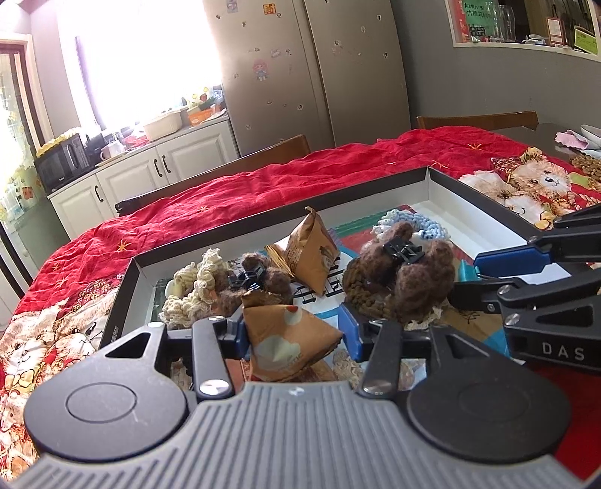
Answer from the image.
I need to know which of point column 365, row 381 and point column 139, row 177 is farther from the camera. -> point column 139, row 177
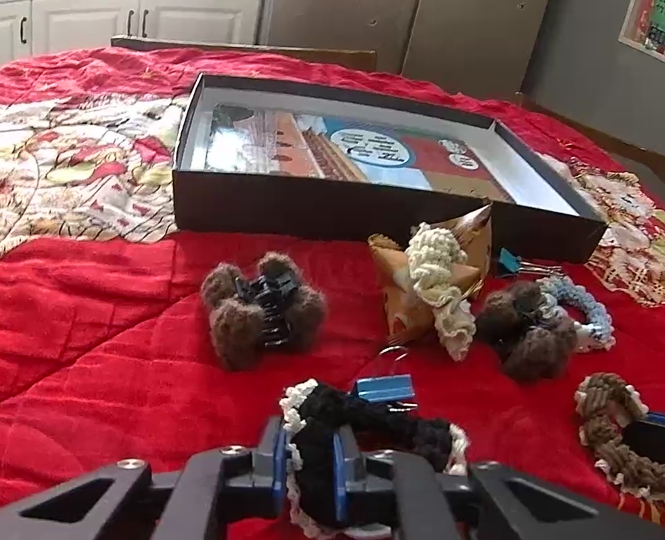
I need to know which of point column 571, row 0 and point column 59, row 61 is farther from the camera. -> point column 571, row 0
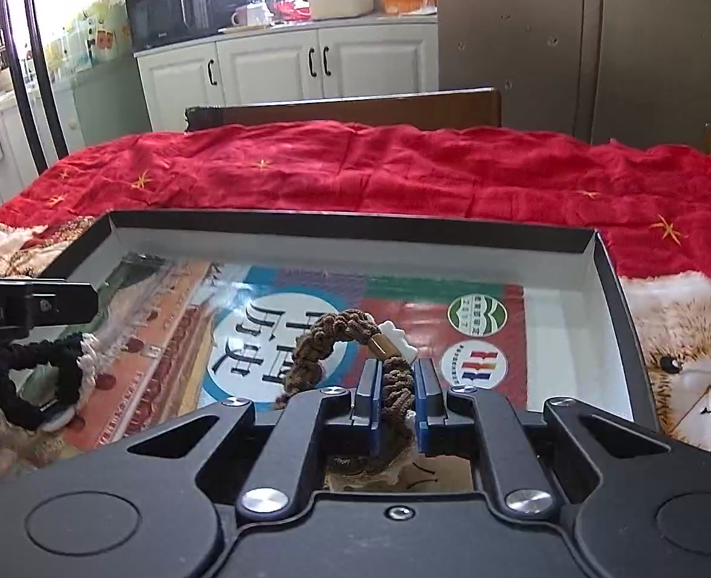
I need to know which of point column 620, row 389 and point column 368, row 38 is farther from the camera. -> point column 368, row 38
